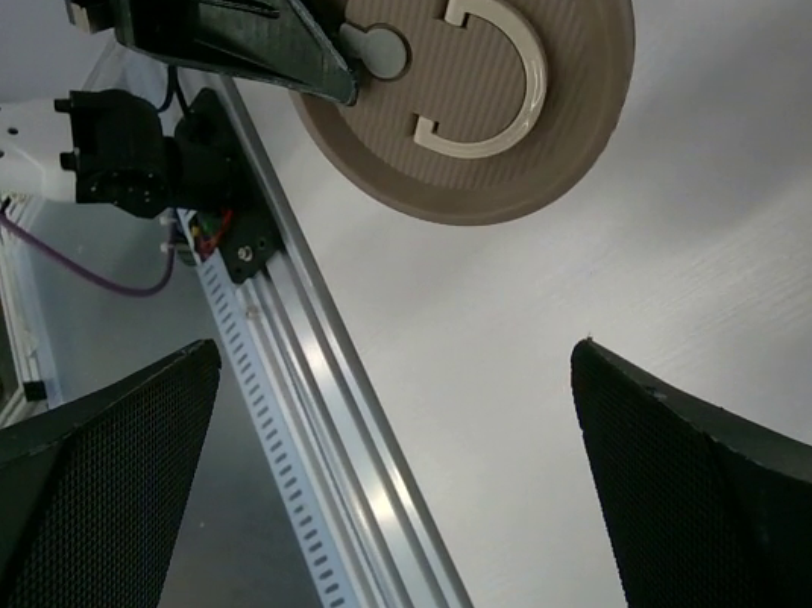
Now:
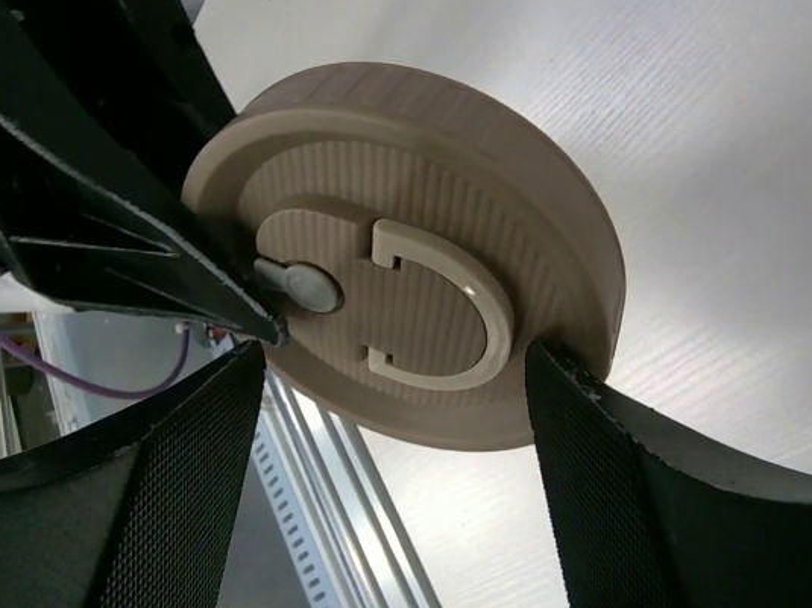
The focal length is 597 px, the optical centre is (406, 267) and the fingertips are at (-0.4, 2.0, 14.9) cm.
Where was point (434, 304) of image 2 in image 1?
[488, 62]
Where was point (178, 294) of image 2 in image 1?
[262, 60]
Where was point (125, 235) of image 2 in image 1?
out of view
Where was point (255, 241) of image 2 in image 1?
[345, 7]
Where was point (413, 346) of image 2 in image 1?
[459, 111]
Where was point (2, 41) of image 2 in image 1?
out of view
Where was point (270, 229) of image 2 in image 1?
out of view
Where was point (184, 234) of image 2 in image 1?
out of view
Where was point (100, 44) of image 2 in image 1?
out of view
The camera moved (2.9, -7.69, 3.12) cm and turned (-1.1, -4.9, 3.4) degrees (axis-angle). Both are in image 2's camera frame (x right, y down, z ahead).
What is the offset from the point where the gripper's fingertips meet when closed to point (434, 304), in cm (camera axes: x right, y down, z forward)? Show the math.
Same point in image 1: (488, 62)
Lens distortion: small
Without the rotation = (488, 62) rotated by (1.1, 4.9, -3.4) degrees = (528, 40)
Parallax in y = 40 - 304 = -264 px
Pixels from centre = 40 - 267 = -227 px
Depth = (focal length * move down - pixels from centre * move ahead) / parallax = (597 * (-7.69) - (-227) * 3.12) / (-264) = (-4590.93 - (-708.24)) / (-264) = -3882.69 / (-264) = 14.7 cm
Right of the camera = (x - centre x) * depth / focal length = (434 - 406) * 14.7 / 597 = 0.7 cm
Down from the camera = (y - centre y) * depth / focal length = (304 - 267) * 14.7 / 597 = 0.9 cm
From the fingertips = (right, down, depth) - fingertips = (0.7, 0.9, 14.7) - (-0.4, 2.0, 14.9) = (1.1, -1.1, -0.2) cm
Between the fingers? maybe
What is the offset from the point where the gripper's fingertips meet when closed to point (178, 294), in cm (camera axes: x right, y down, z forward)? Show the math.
Same point in image 1: (262, 60)
Lens distortion: small
Without the rotation = (262, 60) rotated by (1.1, 4.9, -3.4) degrees = (302, 58)
Parallax in y = 58 - 294 = -236 px
Pixels from centre = 58 - 267 = -209 px
Depth = (focal length * move down - pixels from centre * move ahead) / parallax = (597 * (-7.69) - (-209) * 3.12) / (-236) = (-4590.93 - (-652.08)) / (-236) = -3938.85 / (-236) = 16.7 cm
Right of the camera = (x - centre x) * depth / focal length = (178 - 406) * 16.7 / 597 = -6.4 cm
Down from the camera = (y - centre y) * depth / focal length = (294 - 267) * 16.7 / 597 = 0.8 cm
From the fingertips = (right, down, depth) - fingertips = (-6.4, 0.8, 16.7) - (-0.4, 2.0, 14.9) = (-6.0, -1.2, 1.8) cm
Between the fingers? no
